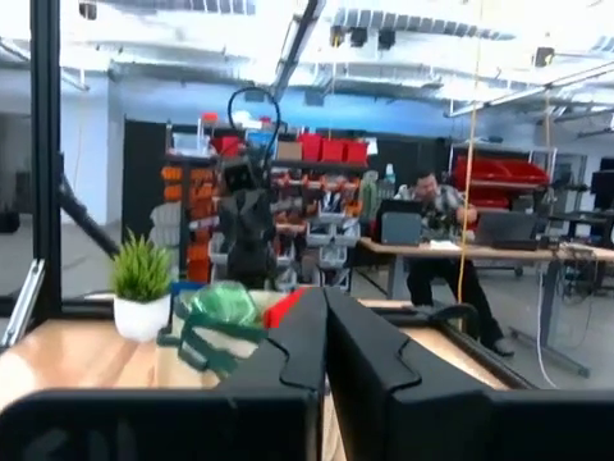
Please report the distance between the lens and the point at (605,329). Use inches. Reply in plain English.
The camera is separated from the point at (605,329) by 141.2 in.
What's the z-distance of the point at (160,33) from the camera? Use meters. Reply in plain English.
Seen from the camera, the point at (160,33) lies at a depth of 4.529 m.
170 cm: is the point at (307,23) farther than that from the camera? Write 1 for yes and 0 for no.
1
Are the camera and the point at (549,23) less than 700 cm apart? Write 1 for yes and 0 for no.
1
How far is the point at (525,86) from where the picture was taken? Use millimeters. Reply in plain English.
The range from the camera to the point at (525,86) is 5297 mm.
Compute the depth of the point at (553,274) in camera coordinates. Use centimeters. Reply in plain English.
Along the camera's viewing axis, the point at (553,274) is 290.0 cm out.
